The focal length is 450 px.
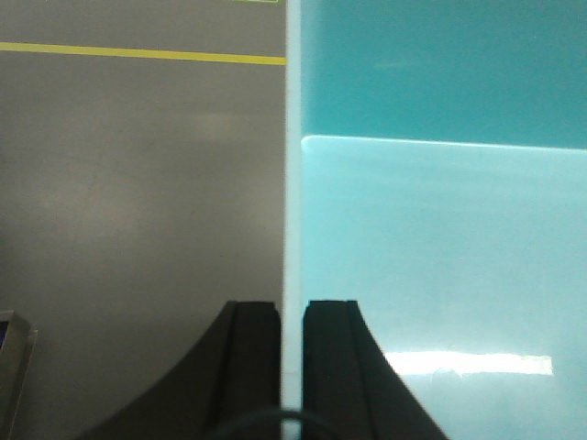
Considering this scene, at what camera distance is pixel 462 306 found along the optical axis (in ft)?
0.713

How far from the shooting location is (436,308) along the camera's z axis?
218 mm

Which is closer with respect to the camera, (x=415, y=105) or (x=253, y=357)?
(x=253, y=357)

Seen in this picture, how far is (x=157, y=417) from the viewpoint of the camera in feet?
0.235

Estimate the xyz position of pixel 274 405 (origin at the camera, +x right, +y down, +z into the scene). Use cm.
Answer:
(-0.1, 3.7, 8.1)

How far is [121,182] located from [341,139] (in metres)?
1.381

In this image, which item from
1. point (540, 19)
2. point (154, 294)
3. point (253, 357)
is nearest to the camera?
point (253, 357)

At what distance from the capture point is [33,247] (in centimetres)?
135.9

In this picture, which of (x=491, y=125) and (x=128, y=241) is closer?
(x=491, y=125)

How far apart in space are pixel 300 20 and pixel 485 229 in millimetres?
135

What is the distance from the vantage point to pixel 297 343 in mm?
92

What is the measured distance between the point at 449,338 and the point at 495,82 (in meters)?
0.127

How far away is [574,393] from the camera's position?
21.5 centimetres

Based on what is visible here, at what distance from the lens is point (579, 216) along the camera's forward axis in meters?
0.223

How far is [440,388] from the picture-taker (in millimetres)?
211

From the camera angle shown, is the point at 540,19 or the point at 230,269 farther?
the point at 230,269

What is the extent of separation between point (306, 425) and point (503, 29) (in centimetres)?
19.7

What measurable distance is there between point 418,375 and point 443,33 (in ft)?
0.518

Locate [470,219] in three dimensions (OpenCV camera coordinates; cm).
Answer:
(9.1, 1.0, 22.2)

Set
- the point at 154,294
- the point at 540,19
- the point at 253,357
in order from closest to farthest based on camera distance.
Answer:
the point at 253,357 < the point at 540,19 < the point at 154,294

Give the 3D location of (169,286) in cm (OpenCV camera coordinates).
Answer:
(-32.9, 25.1, 131.2)

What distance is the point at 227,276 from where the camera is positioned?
1.340 meters

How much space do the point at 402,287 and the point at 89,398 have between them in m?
1.148
